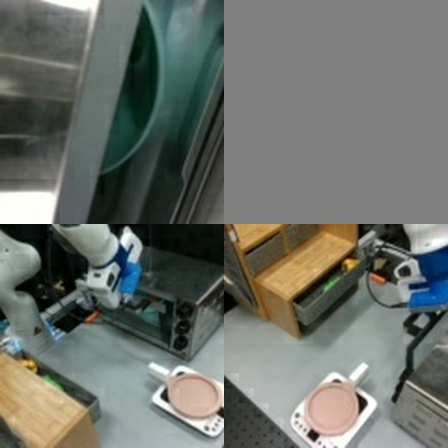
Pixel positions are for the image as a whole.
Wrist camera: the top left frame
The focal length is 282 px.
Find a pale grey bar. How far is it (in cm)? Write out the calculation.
Location: (94, 122)
Edge pixels: (77, 106), (113, 115)
Size in pixels = √((113 − 77)² + (115 − 106)²) = 37 px
Actual size ≈ 1.1 cm
Depth = focal length × actual size / size in pixels = 282 × 1.1 / 37 = 8.4 cm
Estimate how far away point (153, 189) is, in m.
0.20
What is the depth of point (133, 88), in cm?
18.9
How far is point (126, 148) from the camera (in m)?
0.16
